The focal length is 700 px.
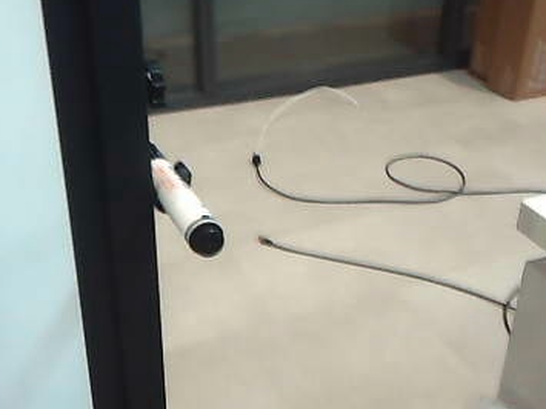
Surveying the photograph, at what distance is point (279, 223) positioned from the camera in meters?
1.845

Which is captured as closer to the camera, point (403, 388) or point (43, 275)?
point (43, 275)

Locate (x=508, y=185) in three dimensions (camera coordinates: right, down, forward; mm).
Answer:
(698, -57, 2072)

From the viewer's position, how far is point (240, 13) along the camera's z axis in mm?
2358

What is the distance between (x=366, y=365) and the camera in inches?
55.10

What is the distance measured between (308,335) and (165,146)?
38.12 inches

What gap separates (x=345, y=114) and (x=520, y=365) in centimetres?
198.8

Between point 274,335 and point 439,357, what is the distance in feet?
1.102

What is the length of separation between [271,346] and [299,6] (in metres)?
1.409

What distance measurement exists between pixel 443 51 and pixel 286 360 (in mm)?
1809

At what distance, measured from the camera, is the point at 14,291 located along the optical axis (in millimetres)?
329

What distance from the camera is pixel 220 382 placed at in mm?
1349

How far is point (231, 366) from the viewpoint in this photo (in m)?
1.387

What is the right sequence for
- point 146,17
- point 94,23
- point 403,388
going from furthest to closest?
point 146,17, point 403,388, point 94,23

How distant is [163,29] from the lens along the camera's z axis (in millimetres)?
2277

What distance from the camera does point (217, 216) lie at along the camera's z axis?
1.865 metres

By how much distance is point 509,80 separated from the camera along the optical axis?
2616 millimetres

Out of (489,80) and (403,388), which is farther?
(489,80)

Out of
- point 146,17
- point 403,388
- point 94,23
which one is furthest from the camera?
point 146,17

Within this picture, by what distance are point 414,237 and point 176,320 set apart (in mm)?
667

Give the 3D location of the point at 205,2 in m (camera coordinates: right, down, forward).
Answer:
(-0.222, -0.663, 2.269)

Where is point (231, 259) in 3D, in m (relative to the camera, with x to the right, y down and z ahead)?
(-0.101, 0.132, 1.700)

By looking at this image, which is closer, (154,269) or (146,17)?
(154,269)
